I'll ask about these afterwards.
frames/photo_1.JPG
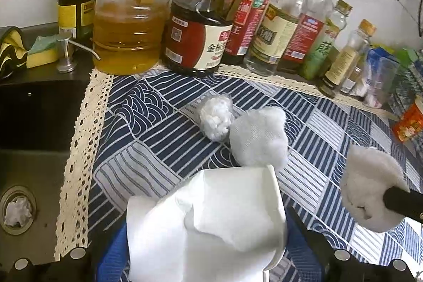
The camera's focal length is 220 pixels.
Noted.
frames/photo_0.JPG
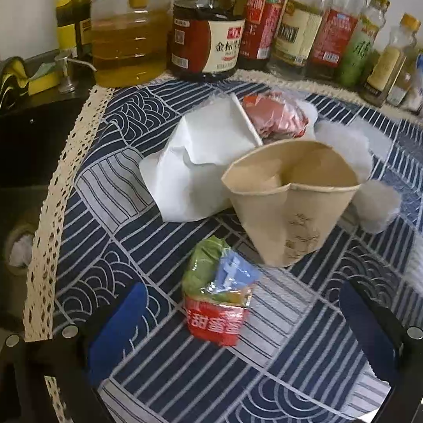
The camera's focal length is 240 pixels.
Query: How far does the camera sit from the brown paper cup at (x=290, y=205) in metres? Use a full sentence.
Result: The distance from the camera to the brown paper cup at (x=290, y=205) is 0.137 metres.
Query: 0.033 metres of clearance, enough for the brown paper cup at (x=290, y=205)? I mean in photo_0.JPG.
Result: no
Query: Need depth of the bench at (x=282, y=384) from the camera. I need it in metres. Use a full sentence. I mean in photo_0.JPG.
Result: The bench at (x=282, y=384) sits 0.140 metres from the camera.
